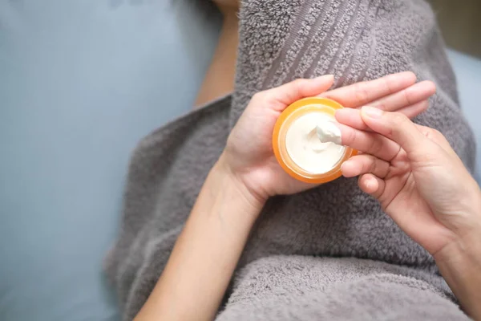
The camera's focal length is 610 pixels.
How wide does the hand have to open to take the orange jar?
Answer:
around 6.5 cm
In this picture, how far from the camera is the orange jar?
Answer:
around 47.0 cm
